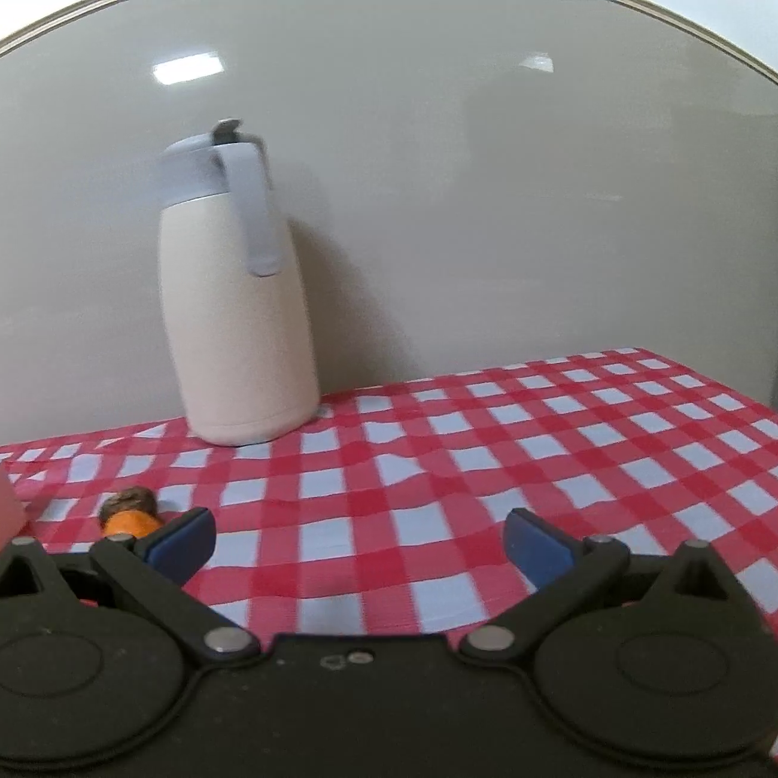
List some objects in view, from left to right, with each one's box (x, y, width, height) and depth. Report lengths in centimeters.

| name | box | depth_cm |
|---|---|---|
| orange fruit | [103, 509, 60, 29] | 22.2 |
| white thermos jug | [159, 120, 161, 325] | 33.4 |

